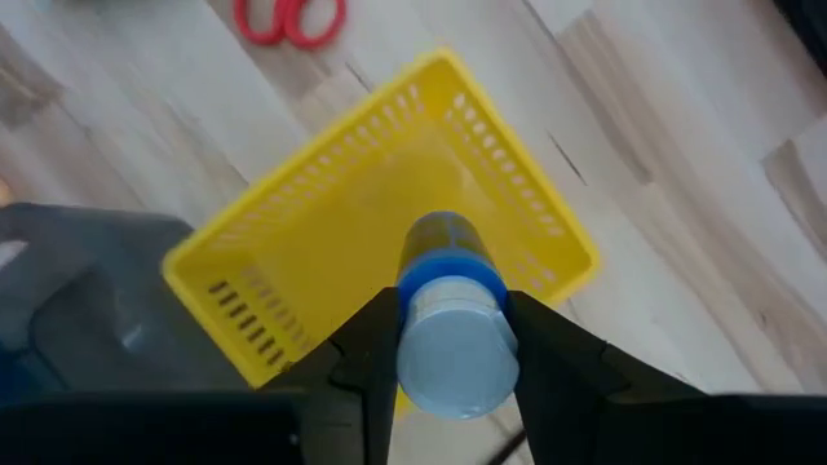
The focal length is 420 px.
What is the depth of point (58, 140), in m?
0.232
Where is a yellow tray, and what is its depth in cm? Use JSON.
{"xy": [310, 246], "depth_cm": 22.9}
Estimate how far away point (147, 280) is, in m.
0.238
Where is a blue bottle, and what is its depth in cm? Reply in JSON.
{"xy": [445, 317], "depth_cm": 8.7}
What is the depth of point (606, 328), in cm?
23.2
